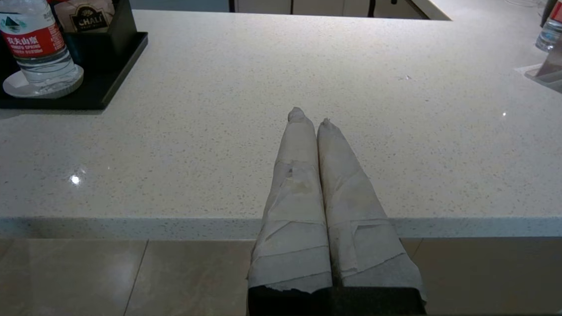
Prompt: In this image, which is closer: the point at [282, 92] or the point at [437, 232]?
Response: Should be the point at [437, 232].

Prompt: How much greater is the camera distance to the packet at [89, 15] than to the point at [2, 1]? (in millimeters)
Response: Around 137 millimetres, I think.

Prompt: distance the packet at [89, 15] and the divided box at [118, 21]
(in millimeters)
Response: approx 45 millimetres

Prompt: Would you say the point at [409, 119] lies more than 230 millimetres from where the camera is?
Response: Yep

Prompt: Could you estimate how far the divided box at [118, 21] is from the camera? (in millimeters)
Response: About 529 millimetres from the camera.

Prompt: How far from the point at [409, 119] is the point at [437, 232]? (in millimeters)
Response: Looks like 178 millimetres.

